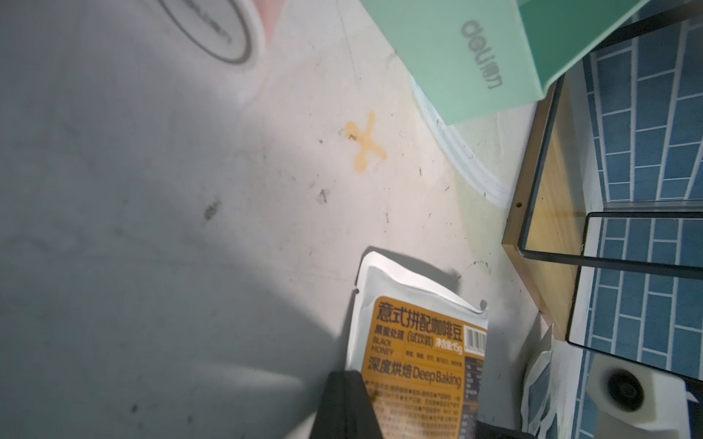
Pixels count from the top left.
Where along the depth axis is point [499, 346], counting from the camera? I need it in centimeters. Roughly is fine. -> 22 centimeters.
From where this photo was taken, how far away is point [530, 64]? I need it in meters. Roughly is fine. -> 0.09 meters.
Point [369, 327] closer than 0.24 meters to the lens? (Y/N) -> Y.
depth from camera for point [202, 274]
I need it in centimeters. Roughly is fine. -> 7 centimeters.
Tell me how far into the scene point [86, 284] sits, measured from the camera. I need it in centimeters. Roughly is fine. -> 5 centimeters.
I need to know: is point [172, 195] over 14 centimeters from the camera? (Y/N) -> N.
